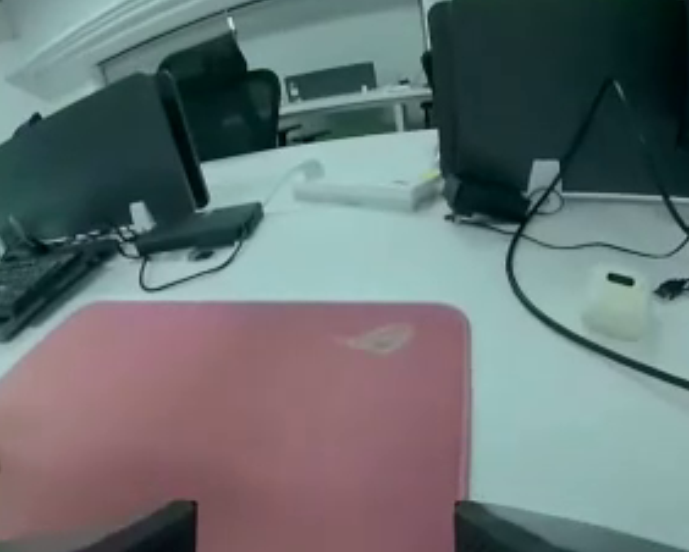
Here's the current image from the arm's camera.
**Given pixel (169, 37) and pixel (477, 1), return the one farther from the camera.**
pixel (169, 37)

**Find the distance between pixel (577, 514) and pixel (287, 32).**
about 3.91m

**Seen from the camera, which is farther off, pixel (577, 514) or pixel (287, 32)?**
pixel (287, 32)

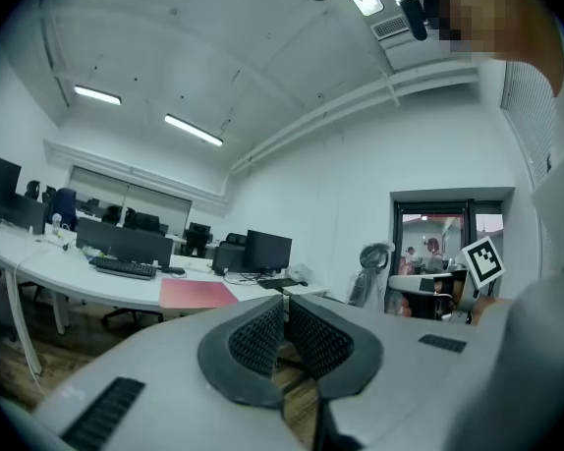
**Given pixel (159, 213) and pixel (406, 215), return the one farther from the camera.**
pixel (159, 213)

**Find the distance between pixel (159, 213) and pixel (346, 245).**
about 4.29m

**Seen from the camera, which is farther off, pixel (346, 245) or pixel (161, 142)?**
pixel (161, 142)

